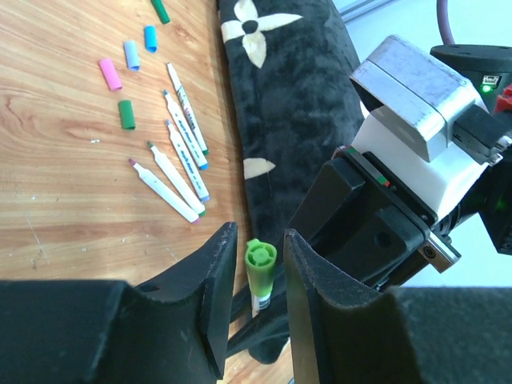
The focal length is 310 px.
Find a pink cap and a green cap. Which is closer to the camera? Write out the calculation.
Pink cap: pixel (107, 67), depth ≈ 31.9 cm
Green cap: pixel (260, 254), depth ≈ 13.0 cm
Comparison: 13.0 < 31.9
Closer to the camera: green cap
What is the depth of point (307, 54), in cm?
48.2
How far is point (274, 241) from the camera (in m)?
0.45
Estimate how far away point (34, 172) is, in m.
0.24
